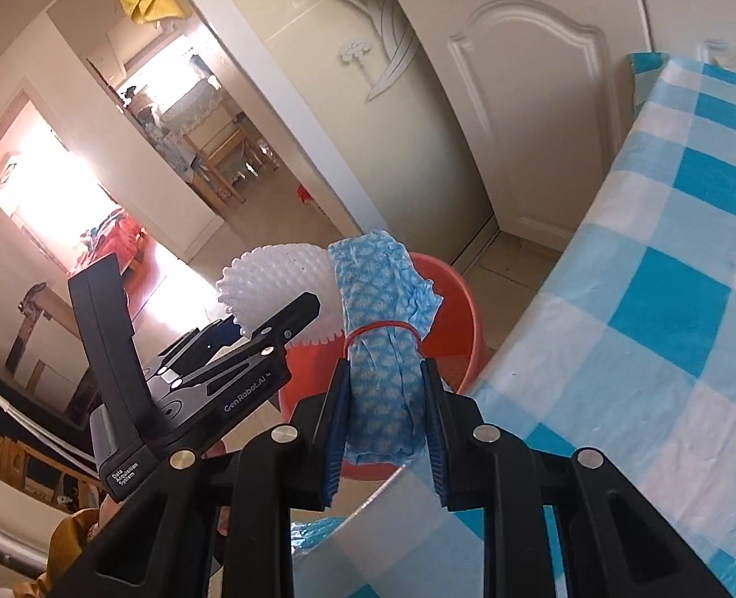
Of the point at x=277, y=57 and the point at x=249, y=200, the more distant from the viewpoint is the point at x=249, y=200.
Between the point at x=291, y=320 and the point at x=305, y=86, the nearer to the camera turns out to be the point at x=291, y=320.
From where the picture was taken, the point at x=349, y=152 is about 62.4 cm away.
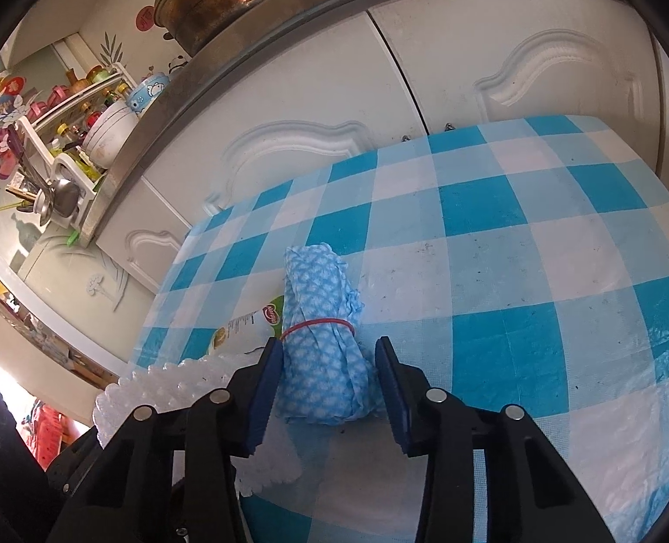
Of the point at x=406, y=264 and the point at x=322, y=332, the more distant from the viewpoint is the point at x=406, y=264.
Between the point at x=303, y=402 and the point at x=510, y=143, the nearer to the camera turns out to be the point at x=303, y=402.
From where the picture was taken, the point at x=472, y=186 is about 17.9 cm away.
